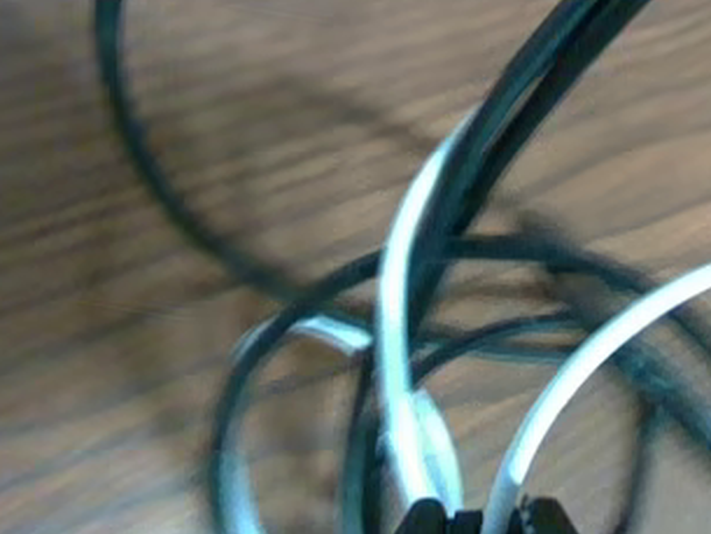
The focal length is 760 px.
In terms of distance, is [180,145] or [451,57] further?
[451,57]

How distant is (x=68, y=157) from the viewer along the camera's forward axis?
192mm

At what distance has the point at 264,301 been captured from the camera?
0.20m

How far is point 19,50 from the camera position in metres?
0.19

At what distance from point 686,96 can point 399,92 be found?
108 millimetres

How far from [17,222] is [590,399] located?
0.516 ft

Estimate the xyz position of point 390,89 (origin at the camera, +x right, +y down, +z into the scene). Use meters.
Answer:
(0.011, -0.051, 0.220)

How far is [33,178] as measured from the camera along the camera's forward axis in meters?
0.19

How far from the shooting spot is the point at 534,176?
0.23m

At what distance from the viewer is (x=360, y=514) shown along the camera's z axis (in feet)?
0.63

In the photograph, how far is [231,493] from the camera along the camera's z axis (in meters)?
0.19

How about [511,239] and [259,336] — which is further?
[511,239]

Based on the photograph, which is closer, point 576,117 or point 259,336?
point 259,336

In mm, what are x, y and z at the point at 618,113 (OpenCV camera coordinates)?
(88, -51, 242)

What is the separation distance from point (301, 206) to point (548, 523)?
0.449ft

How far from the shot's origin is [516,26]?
0.24m

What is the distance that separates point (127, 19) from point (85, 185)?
4.4 cm

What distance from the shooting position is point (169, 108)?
201mm

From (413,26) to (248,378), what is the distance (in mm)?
113

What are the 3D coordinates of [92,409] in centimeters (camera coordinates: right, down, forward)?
(-5.8, 3.2, 18.3)

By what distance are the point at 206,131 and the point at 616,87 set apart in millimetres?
133
